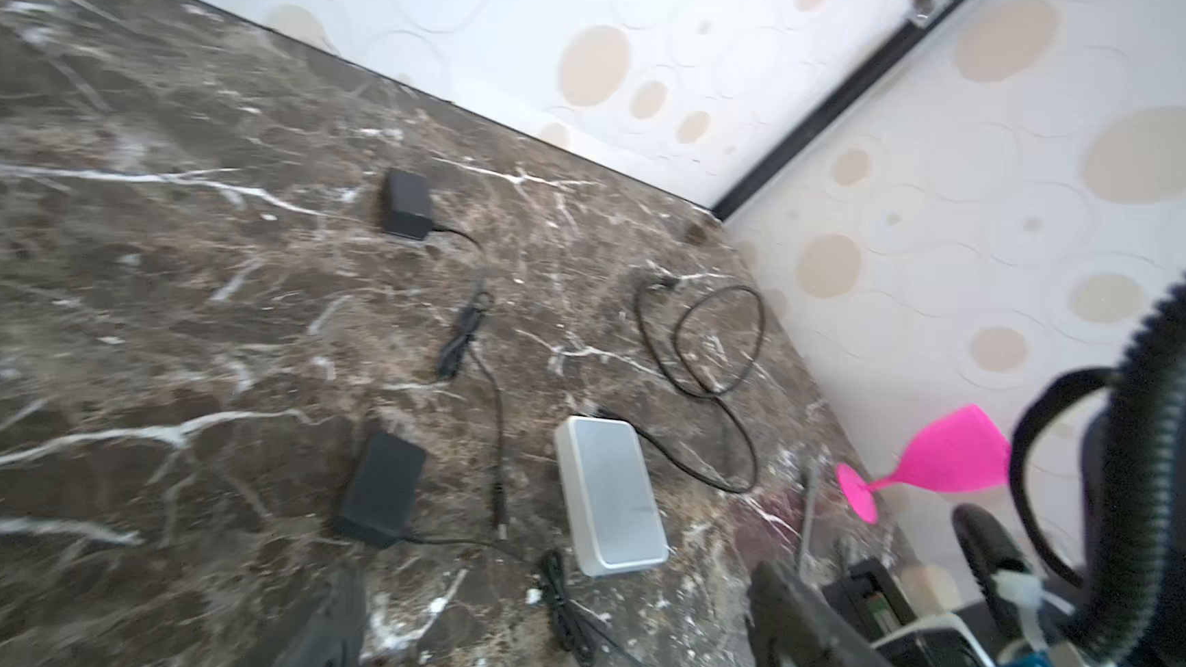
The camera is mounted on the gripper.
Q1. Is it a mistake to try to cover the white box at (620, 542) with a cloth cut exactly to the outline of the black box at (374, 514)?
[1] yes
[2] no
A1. 1

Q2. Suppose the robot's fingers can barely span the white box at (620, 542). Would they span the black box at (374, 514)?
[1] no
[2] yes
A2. 2

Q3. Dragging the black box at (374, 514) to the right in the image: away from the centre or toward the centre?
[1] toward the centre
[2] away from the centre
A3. 1

